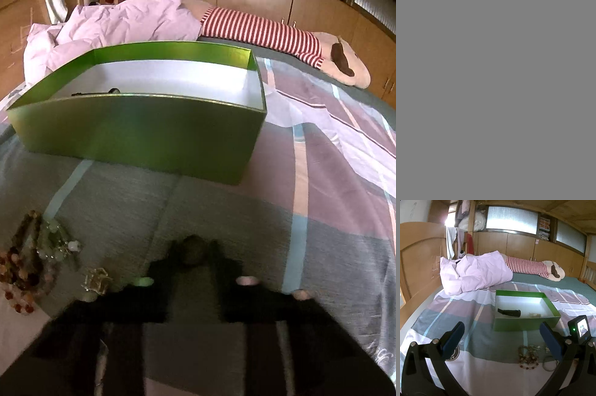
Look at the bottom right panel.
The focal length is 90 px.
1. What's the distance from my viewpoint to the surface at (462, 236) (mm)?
The surface at (462, 236) sits 684 mm from the camera.
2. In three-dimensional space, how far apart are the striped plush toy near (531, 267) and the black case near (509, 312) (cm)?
The segment joining the striped plush toy near (531, 267) and the black case near (509, 312) has a length of 78.2 cm.
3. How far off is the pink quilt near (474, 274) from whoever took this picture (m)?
The range from the camera to the pink quilt near (474, 274) is 0.577 m.
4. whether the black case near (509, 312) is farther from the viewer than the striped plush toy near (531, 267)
No.
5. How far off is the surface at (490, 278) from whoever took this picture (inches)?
The depth of the surface at (490, 278) is 23.9 in.
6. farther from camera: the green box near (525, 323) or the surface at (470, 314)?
Comparing how far the green box near (525, 323) and the surface at (470, 314) are from the camera, the farther is the surface at (470, 314).
